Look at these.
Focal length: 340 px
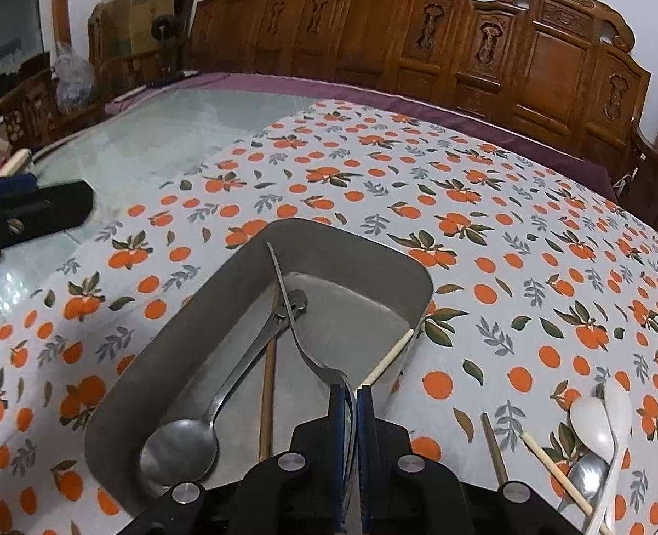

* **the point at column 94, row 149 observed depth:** 20.9 inches
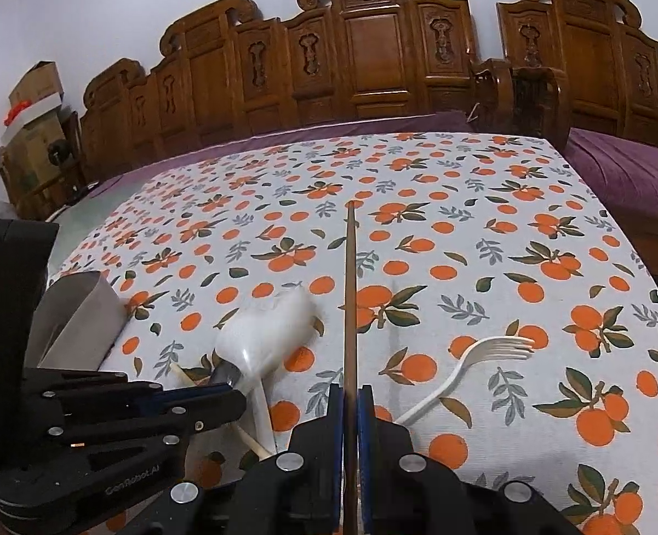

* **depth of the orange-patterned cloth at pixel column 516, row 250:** 10.3 inches
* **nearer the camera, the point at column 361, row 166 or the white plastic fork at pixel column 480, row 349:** The white plastic fork at pixel column 480, row 349
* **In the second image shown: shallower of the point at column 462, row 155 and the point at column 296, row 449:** The point at column 296, row 449
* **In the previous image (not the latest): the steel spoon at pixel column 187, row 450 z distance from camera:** 6.3 inches
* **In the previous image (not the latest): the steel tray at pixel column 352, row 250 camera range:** 9.2 inches
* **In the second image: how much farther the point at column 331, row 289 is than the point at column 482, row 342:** 2.8 inches
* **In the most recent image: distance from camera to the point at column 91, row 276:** 11.4 inches
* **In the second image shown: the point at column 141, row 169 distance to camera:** 57.6 inches
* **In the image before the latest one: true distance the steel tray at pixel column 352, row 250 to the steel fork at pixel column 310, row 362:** 3.2 inches
